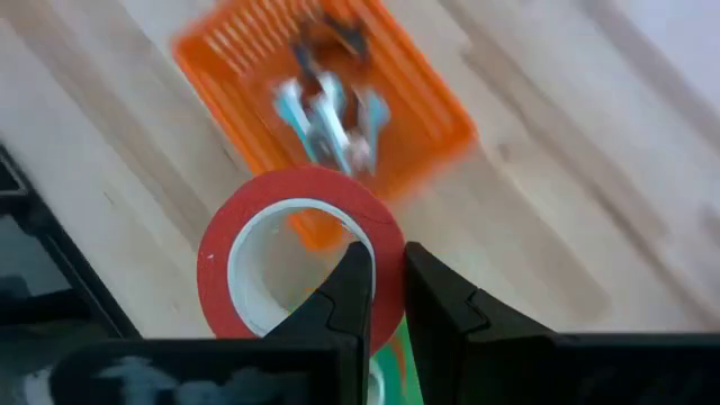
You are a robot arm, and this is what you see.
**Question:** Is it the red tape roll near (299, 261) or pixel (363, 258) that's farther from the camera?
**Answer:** the red tape roll near (299, 261)

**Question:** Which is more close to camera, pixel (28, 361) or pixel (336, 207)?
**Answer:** pixel (336, 207)

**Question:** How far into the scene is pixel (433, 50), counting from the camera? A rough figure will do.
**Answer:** approx. 268 millimeters

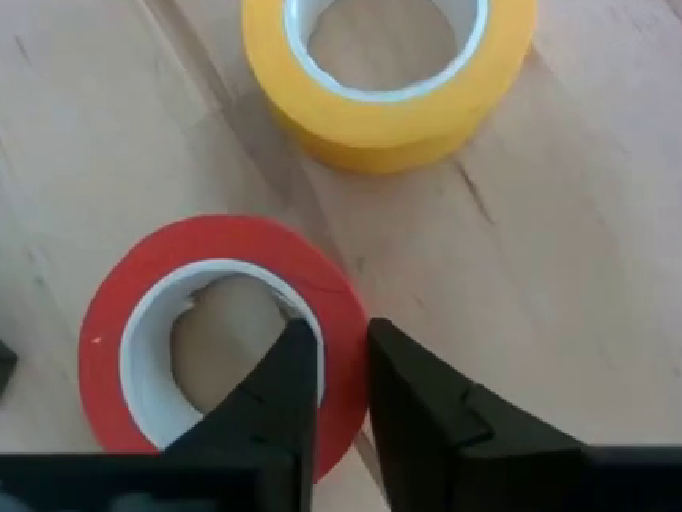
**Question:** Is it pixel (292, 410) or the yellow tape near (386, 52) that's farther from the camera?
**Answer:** the yellow tape near (386, 52)

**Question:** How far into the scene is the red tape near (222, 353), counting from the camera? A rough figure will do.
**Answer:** approx. 129 millimeters

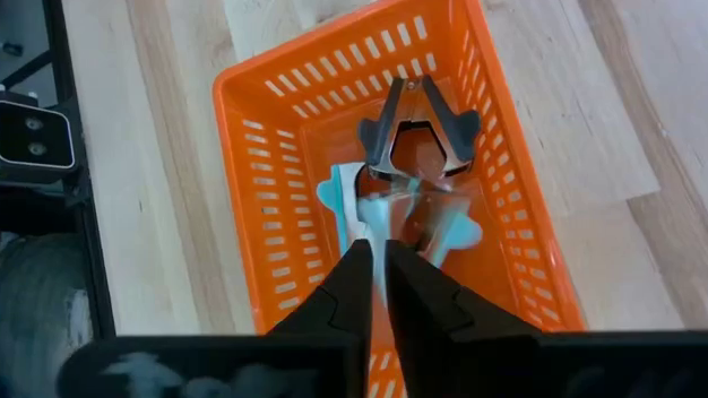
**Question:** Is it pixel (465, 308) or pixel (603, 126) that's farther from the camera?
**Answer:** pixel (603, 126)

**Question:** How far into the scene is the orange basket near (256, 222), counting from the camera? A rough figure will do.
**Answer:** approx. 160 millimeters

